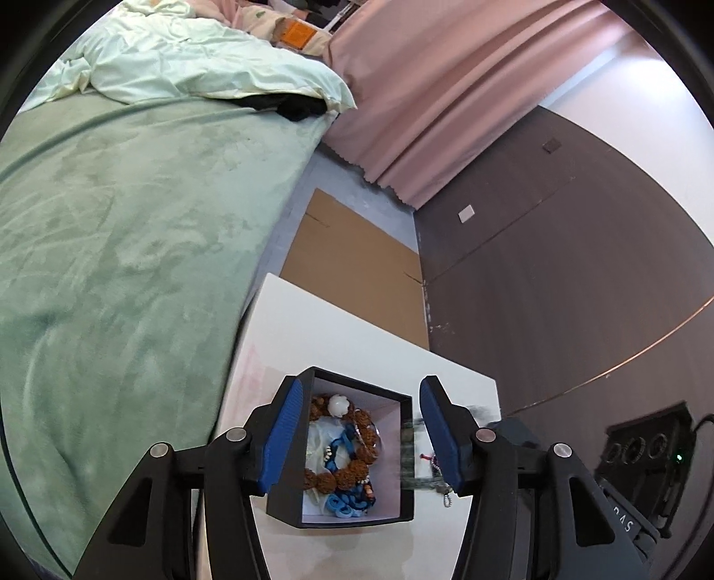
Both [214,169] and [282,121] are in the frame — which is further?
[282,121]

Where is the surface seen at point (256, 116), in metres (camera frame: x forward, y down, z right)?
(0.422, -0.388, -0.207)

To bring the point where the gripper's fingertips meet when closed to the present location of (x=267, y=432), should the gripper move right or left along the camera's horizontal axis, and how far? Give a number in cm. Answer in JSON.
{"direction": "left", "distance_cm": 2.9}

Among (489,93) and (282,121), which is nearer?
(282,121)

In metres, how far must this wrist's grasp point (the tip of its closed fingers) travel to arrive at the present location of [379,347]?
0.20

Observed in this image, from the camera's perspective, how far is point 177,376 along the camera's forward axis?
0.17m

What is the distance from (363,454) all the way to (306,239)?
904 millimetres

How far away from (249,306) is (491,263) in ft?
3.36

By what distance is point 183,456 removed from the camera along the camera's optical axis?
0.216ft

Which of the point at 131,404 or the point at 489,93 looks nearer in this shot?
the point at 131,404

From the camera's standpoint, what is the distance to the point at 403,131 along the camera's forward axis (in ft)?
4.02

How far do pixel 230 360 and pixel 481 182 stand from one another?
1.49 meters

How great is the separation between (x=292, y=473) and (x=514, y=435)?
137 millimetres

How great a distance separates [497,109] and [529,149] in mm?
290

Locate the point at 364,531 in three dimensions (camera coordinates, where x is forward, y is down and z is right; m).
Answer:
(0.194, 0.206, 0.004)

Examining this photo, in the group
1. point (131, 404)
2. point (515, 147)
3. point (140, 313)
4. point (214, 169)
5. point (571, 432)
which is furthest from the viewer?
point (515, 147)

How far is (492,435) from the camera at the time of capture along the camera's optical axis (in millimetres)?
73

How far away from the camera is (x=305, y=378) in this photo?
18.8 centimetres

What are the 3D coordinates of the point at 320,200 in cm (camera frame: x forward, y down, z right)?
(119.1, -50.8, -18.0)

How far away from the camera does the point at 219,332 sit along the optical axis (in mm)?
219

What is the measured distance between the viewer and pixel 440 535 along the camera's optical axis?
233 millimetres

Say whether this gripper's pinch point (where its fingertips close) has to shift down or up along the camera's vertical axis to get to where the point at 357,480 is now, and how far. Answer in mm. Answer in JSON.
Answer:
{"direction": "down", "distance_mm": 108}

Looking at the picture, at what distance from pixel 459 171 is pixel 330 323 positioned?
153.0cm

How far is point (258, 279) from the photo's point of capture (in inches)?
11.04

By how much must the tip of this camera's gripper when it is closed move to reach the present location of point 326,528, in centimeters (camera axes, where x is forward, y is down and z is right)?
(0.4, 10.5, -2.1)

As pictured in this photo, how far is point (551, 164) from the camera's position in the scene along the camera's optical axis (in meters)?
0.88

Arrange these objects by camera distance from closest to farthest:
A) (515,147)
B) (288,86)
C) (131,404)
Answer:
(131,404) → (288,86) → (515,147)
